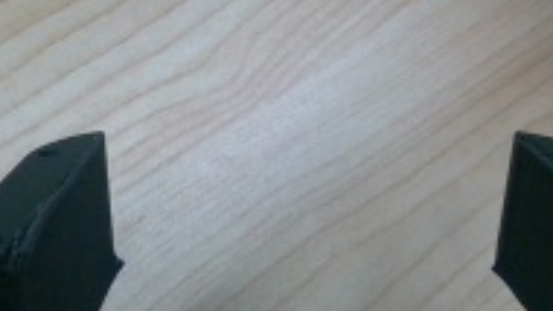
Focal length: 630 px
Query: Depth of the surface at x=100, y=219 from the viewer?
a: 10 cm b: 20 cm c: 2 cm d: 5 cm
Result: a
Query: What's the camera's distance to the surface at x=56, y=10?
a: 16 cm b: 25 cm
Result: a
Query: Is the surface at x=135, y=82 more distant from the camera than 7.4 cm?
a: Yes b: No
Result: a
